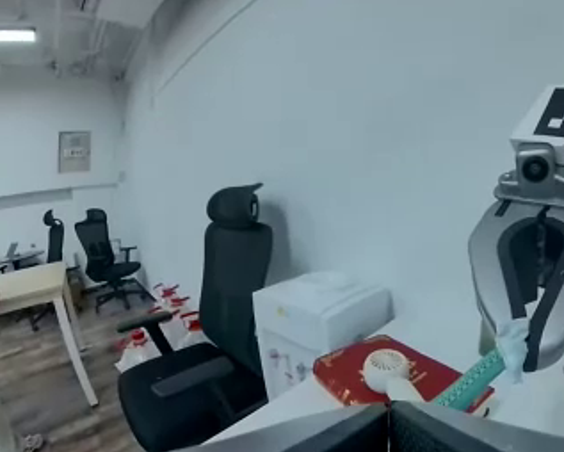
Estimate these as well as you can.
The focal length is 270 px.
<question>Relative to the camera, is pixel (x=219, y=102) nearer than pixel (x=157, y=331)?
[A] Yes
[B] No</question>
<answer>[B] No</answer>
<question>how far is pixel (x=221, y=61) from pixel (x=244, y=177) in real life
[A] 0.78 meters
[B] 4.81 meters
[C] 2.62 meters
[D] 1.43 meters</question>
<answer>[A] 0.78 meters</answer>
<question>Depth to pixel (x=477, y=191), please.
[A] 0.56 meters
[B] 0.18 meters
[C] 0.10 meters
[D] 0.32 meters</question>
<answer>[A] 0.56 meters</answer>
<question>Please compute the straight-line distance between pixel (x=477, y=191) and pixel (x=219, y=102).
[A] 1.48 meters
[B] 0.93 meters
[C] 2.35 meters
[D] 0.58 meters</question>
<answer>[A] 1.48 meters</answer>
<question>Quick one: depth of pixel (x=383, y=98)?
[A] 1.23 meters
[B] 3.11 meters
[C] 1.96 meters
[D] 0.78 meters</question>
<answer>[D] 0.78 meters</answer>
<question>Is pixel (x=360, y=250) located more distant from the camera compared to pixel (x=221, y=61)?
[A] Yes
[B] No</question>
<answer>[B] No</answer>
